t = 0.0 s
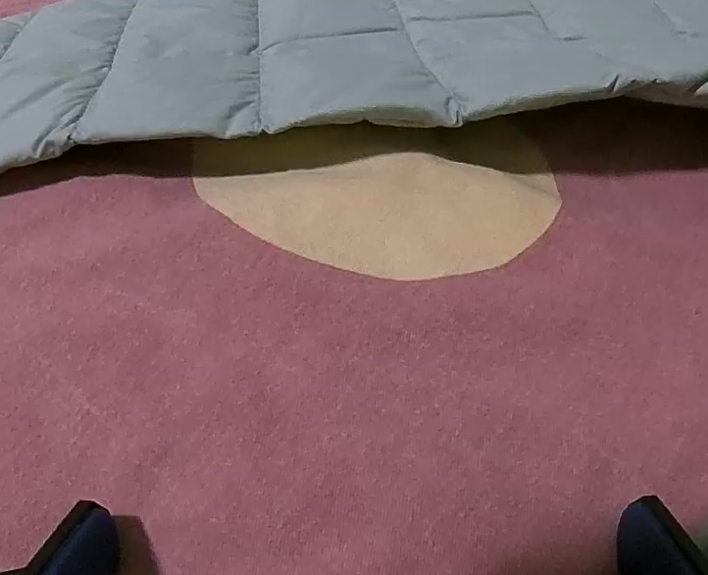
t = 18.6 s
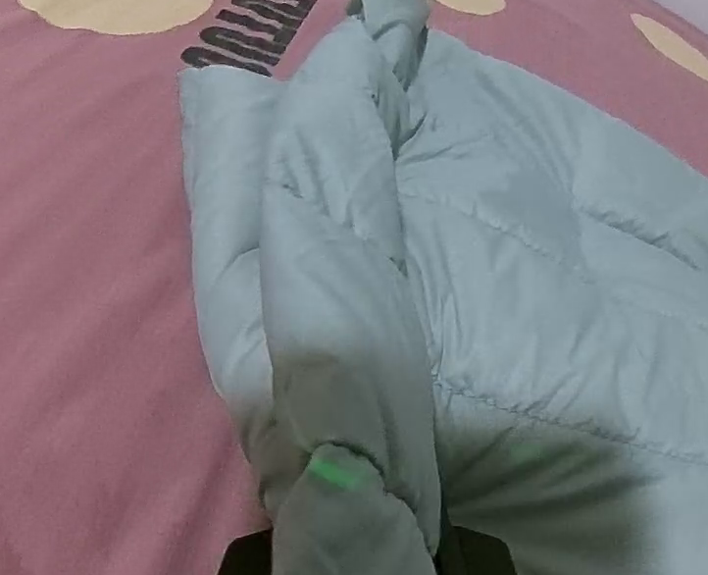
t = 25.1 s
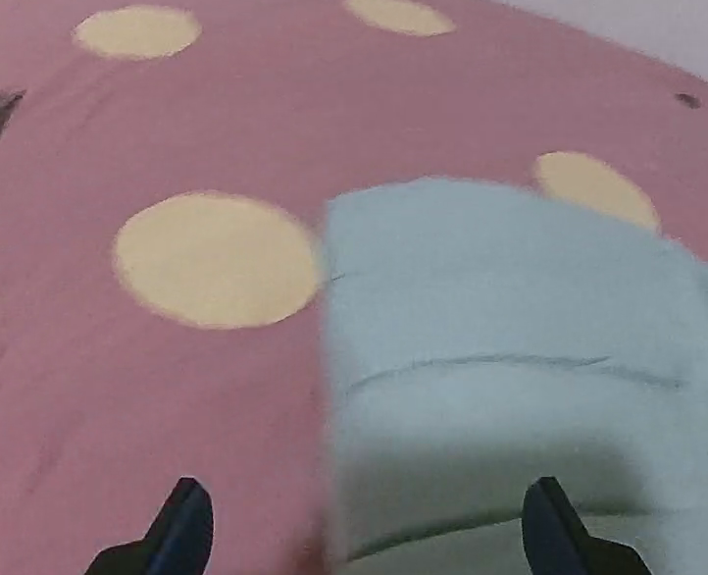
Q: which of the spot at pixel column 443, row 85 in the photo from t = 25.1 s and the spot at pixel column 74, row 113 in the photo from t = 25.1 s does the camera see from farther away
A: The spot at pixel column 443, row 85 in the photo from t = 25.1 s.
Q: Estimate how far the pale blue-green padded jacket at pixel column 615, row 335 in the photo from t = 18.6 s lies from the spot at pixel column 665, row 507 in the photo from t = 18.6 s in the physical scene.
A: 5.0 cm.
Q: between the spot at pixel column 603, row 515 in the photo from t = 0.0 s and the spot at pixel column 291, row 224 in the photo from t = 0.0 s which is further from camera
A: The spot at pixel column 291, row 224 in the photo from t = 0.0 s.
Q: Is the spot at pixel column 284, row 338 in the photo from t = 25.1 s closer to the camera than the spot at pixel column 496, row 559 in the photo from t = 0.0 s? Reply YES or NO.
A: NO.
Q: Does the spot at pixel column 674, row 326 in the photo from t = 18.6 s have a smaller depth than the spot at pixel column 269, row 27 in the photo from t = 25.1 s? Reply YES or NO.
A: YES.
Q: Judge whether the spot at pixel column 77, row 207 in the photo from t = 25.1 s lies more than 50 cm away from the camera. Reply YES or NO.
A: NO.
